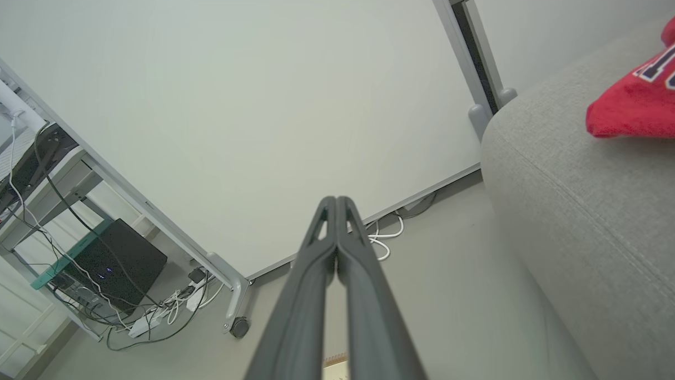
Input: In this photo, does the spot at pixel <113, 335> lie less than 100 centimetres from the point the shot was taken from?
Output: No
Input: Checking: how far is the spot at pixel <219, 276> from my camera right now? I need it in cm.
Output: About 115.4 centimetres
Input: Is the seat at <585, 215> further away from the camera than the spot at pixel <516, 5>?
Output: No
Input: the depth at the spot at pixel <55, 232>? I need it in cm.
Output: About 179.0 centimetres
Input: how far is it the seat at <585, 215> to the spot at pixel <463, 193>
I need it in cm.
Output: About 60.8 centimetres
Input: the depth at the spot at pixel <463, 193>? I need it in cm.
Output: About 81.6 centimetres
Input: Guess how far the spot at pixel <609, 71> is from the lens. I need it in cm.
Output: About 30.4 centimetres
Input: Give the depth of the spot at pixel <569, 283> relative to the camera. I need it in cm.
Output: About 25.8 centimetres
